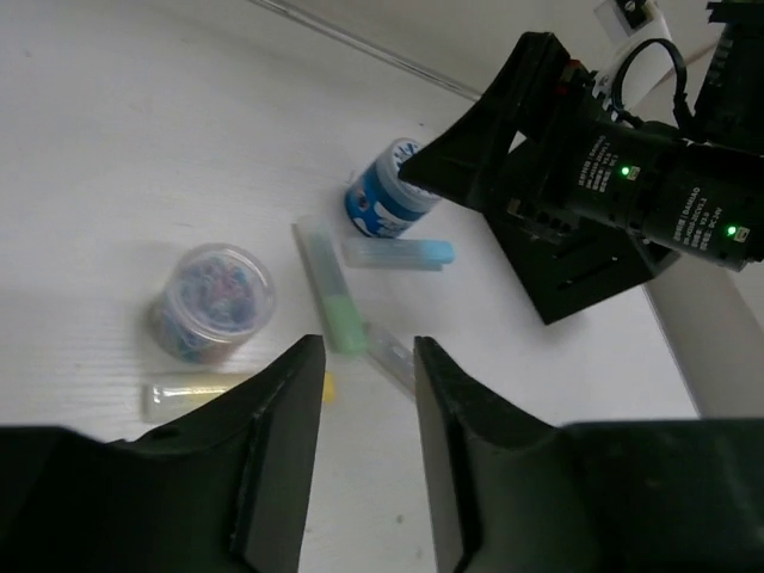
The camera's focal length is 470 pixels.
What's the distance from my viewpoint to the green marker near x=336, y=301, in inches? 13.8in
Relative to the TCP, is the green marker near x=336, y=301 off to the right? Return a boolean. False
